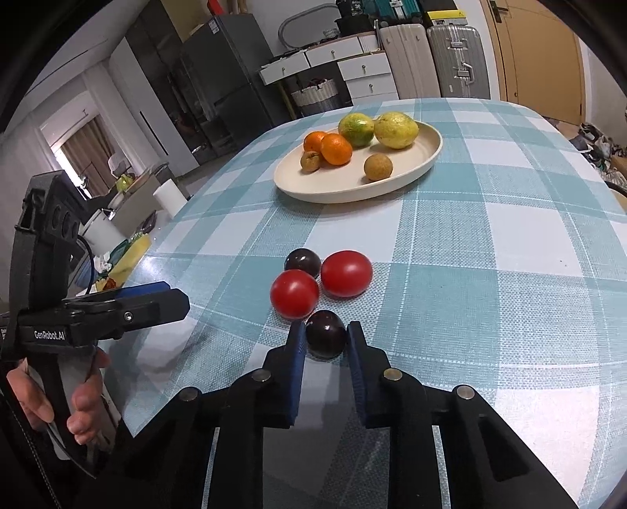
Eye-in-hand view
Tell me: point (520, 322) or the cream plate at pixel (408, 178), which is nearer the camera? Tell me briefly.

That's point (520, 322).

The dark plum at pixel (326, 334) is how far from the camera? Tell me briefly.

The depth is 4.5 in.

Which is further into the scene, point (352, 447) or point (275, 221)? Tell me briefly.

Looks like point (275, 221).

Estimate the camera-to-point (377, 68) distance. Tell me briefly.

Close to 44.5 in.

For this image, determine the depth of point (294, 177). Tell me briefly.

Around 10.9 in.

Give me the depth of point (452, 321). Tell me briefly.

About 4.9 in from the camera.

